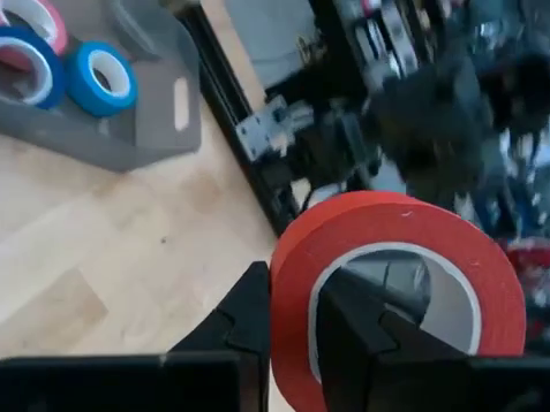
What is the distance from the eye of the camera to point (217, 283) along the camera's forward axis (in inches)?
16.59

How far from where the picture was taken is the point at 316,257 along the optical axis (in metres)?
0.090

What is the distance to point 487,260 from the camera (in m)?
0.093

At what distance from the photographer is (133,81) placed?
1.164ft

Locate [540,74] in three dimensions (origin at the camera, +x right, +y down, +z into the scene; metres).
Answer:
(0.176, -0.088, 0.258)

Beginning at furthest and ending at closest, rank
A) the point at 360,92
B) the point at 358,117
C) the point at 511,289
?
the point at 360,92
the point at 358,117
the point at 511,289

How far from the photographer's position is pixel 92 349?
0.915ft

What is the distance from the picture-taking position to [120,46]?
375 millimetres

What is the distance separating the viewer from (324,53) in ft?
2.414

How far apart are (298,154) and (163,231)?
22.5cm

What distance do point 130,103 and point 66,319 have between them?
20.2 centimetres

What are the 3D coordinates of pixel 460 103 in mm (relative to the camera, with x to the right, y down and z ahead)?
(117, -65, 243)

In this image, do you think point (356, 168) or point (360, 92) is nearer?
point (356, 168)

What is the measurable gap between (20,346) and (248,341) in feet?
0.827

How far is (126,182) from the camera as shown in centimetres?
34.8

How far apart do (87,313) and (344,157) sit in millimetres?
346

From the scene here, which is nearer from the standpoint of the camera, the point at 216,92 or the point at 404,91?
the point at 404,91
